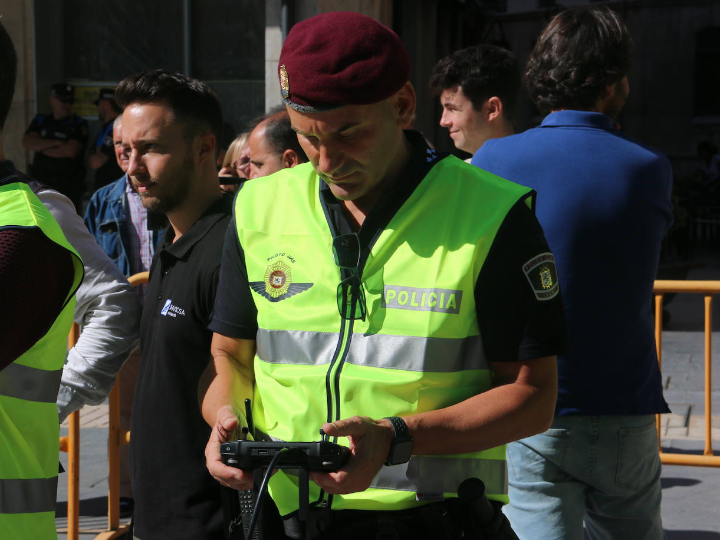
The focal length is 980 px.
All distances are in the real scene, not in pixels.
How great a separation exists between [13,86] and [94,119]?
29.5ft

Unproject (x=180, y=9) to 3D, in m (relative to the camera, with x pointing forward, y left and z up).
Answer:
(10.51, 1.93, 2.80)

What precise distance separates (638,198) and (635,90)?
28.2 m

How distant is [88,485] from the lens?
578 cm

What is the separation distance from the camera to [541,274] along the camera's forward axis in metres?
1.95

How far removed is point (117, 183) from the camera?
5603mm

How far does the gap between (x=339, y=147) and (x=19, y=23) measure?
917cm

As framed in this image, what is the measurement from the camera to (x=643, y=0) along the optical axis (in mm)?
29038

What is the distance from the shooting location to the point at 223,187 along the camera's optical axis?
5167mm

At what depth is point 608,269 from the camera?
2.75m

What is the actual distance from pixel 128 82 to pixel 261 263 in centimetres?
148

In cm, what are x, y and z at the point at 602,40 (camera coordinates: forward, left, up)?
(284, -70, 66)

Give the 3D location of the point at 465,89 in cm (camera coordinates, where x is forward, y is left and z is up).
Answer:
(466, -50, 86)

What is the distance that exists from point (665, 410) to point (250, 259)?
1.47m

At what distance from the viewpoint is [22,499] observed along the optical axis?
1902 mm

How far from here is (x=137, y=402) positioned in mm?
2880

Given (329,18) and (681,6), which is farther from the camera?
(681,6)

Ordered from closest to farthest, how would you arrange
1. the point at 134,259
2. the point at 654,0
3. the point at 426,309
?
the point at 426,309, the point at 134,259, the point at 654,0

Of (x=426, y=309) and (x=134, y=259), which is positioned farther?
(x=134, y=259)

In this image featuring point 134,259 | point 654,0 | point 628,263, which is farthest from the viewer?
point 654,0

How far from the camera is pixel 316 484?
1.91m

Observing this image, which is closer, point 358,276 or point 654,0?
point 358,276

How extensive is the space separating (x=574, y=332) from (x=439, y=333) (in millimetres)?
986
